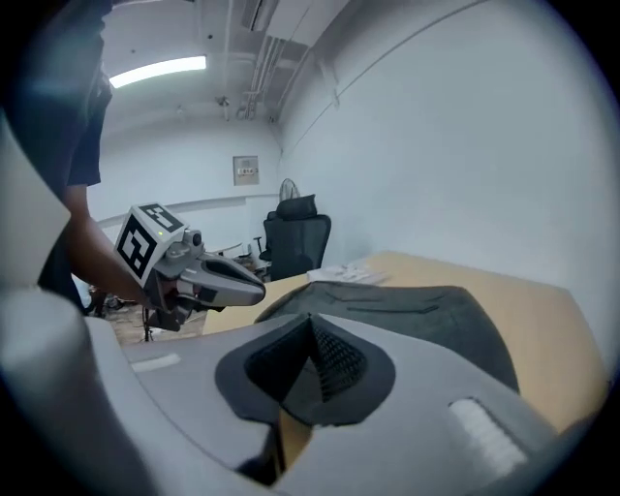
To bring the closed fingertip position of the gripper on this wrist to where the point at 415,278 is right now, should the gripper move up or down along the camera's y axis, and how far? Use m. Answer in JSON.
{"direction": "down", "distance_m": 0.077}

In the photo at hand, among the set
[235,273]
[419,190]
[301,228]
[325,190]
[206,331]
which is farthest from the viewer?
[325,190]

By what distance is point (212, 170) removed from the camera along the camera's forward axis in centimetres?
201.9

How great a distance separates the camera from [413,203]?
0.686m

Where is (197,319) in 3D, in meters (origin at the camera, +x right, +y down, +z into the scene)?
(-1.257, 0.838, 1.276)

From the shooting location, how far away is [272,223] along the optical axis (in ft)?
3.687

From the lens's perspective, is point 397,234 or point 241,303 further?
point 397,234

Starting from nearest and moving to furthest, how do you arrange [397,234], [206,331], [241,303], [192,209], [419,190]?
[241,303] < [206,331] < [419,190] < [397,234] < [192,209]

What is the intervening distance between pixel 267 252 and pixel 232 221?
0.815 m

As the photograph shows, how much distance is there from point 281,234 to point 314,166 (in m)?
0.960

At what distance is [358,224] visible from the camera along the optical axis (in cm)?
109.8

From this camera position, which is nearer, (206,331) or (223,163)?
(206,331)

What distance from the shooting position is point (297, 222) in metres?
1.002

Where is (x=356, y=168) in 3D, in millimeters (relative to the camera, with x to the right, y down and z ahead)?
(349, -568, 998)

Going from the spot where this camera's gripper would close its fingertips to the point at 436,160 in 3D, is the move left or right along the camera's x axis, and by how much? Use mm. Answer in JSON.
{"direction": "right", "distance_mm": 607}

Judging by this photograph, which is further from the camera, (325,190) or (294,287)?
(325,190)

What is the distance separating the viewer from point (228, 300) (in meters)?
0.158

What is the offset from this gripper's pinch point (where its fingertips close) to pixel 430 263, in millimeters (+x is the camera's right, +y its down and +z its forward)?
(571, 42, 464)

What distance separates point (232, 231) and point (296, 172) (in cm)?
141.0

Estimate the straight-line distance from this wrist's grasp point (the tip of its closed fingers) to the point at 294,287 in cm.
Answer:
42.6

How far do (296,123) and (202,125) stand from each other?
1765mm

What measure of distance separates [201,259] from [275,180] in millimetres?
2694

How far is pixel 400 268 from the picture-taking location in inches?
22.69

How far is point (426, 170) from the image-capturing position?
22.42 inches

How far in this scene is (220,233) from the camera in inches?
86.52

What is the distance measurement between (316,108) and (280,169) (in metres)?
1.410

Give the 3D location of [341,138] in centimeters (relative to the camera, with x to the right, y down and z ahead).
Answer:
(26.2, -89.3, 106.3)
